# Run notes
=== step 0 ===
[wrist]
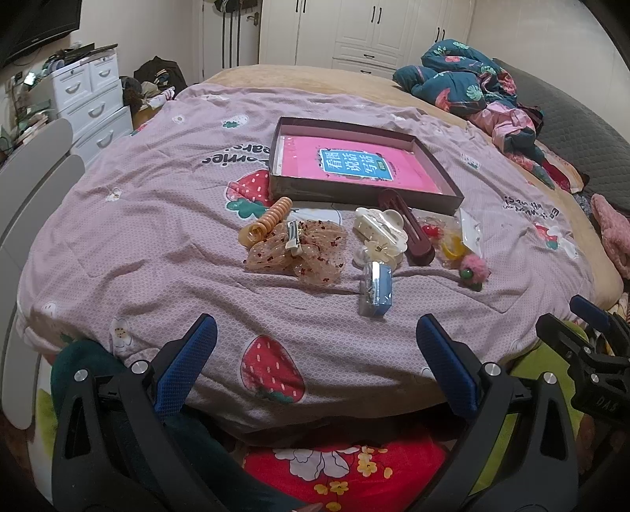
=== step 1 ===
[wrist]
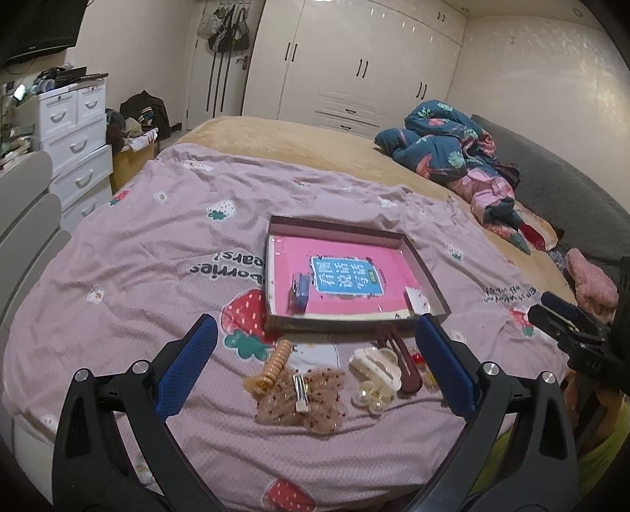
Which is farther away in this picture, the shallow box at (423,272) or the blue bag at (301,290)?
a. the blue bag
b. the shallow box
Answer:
b. the shallow box
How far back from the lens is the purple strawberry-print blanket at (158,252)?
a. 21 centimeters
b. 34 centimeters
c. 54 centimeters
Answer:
b. 34 centimeters
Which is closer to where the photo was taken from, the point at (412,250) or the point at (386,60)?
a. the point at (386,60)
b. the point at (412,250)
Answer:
b. the point at (412,250)
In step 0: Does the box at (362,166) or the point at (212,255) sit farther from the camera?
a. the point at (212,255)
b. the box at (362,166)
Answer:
b. the box at (362,166)
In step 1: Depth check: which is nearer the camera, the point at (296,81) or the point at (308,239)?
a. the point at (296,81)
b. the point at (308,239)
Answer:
b. the point at (308,239)
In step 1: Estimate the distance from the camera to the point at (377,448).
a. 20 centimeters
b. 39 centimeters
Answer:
a. 20 centimeters
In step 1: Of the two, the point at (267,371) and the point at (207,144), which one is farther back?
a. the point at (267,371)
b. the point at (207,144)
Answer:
b. the point at (207,144)
